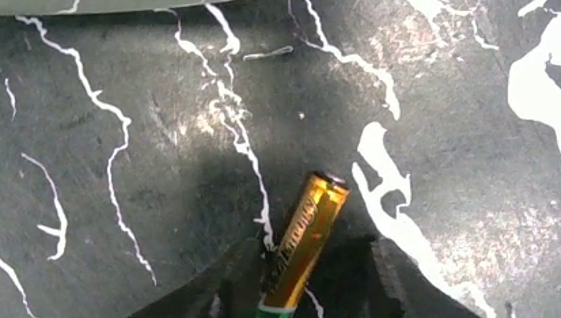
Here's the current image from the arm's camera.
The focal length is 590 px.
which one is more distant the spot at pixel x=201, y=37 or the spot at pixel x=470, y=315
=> the spot at pixel x=201, y=37
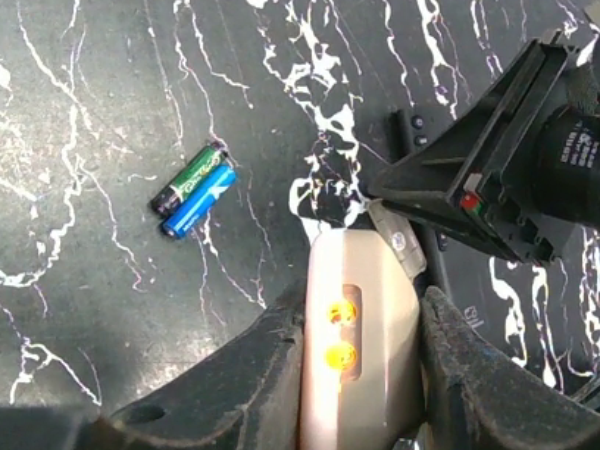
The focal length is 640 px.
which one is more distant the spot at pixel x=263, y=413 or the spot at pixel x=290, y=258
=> the spot at pixel x=290, y=258
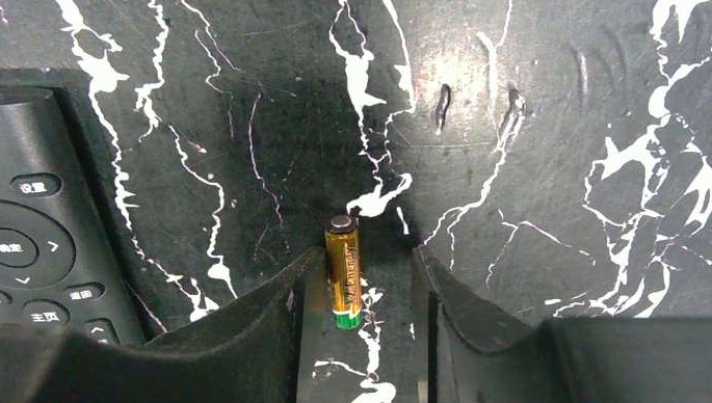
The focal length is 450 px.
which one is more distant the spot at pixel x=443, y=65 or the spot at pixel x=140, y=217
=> the spot at pixel x=140, y=217
